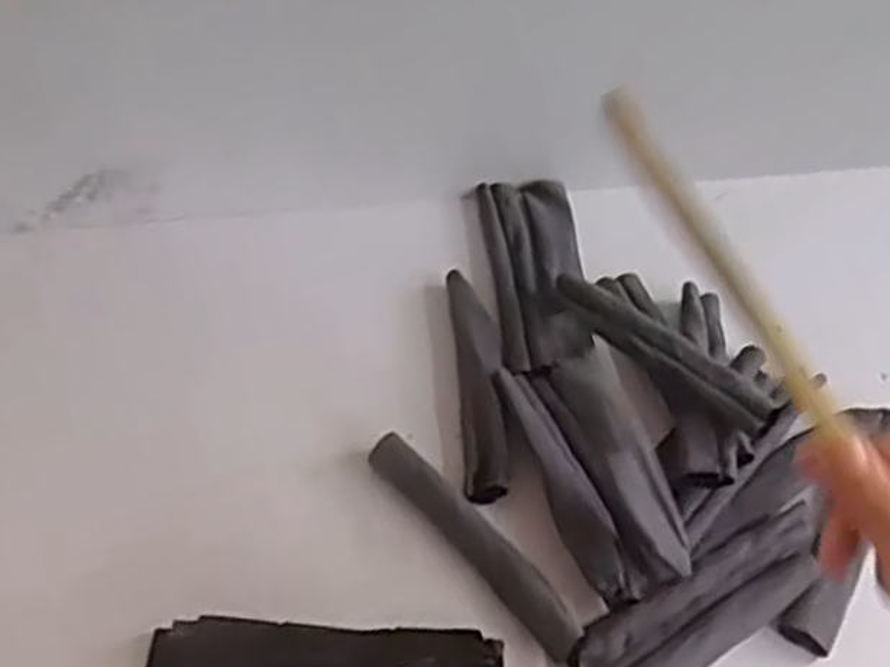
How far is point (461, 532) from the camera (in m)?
0.672
